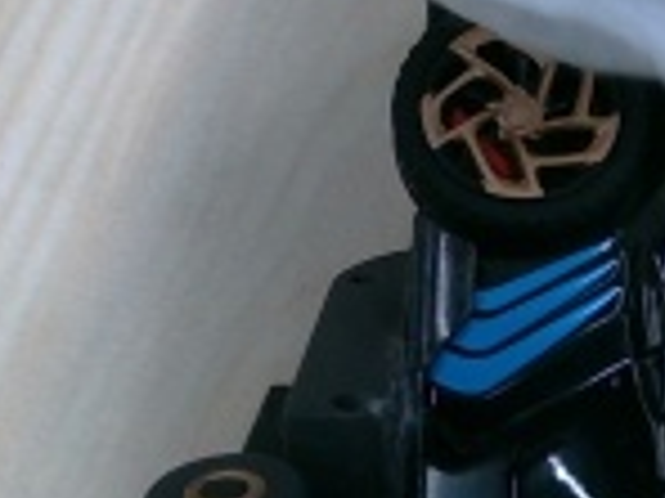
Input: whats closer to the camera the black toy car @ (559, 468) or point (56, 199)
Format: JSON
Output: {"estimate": "black toy car @ (559, 468)"}
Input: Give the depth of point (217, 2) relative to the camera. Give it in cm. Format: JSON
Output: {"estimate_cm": 16.4}
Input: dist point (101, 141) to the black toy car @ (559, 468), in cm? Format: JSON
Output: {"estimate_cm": 10.4}
